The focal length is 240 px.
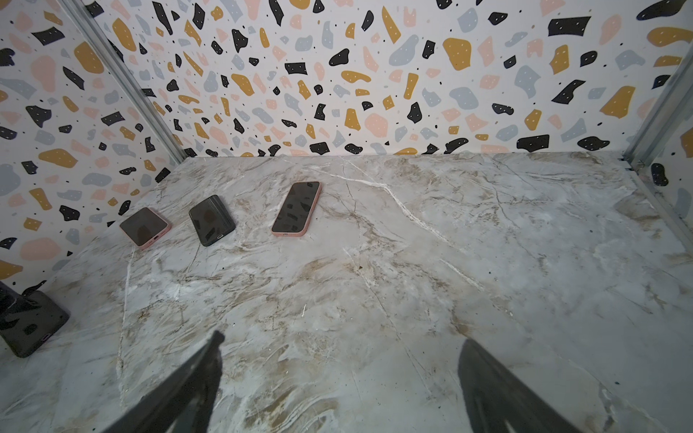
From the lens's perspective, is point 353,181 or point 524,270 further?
point 353,181

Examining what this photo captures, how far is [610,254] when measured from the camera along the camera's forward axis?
33.0 cm

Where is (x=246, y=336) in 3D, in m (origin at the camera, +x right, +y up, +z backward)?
(-0.138, -0.167, -0.356)

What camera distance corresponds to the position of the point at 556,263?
0.34 m

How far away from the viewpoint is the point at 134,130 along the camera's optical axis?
0.74m

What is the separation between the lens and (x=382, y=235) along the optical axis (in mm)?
432

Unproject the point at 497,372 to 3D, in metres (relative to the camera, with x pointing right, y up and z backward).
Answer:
(0.048, -0.045, -0.074)

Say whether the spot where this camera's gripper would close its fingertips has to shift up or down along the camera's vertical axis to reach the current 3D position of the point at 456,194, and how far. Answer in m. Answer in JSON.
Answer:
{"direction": "up", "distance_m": 0.085}

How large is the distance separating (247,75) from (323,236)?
17.37 inches

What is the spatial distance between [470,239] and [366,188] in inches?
8.89

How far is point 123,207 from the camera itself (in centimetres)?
72.2

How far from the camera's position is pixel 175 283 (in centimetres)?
45.2

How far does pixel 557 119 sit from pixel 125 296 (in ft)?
2.92

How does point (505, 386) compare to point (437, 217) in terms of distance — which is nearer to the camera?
point (505, 386)

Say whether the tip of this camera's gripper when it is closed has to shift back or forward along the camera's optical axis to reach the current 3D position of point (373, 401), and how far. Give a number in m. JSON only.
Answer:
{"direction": "forward", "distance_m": 0.179}

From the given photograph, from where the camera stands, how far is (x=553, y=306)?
30.1 cm

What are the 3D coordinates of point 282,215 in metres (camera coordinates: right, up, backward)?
(-0.124, -0.003, -0.509)

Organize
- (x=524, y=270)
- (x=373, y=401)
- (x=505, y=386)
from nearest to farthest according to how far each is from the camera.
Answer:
(x=505, y=386)
(x=373, y=401)
(x=524, y=270)

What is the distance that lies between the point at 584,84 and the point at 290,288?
0.61m

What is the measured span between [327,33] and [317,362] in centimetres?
55.8

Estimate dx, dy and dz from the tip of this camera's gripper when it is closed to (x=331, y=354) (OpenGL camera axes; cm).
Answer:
(-1.1, -12.0, -22.0)

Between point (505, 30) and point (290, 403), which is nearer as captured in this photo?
point (290, 403)

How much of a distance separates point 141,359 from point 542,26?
2.628 feet

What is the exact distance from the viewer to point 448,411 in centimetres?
25.4

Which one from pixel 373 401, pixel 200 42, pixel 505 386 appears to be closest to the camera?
pixel 505 386

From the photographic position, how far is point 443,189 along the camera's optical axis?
0.48 metres

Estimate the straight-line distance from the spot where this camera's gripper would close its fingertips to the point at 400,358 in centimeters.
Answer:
24.3
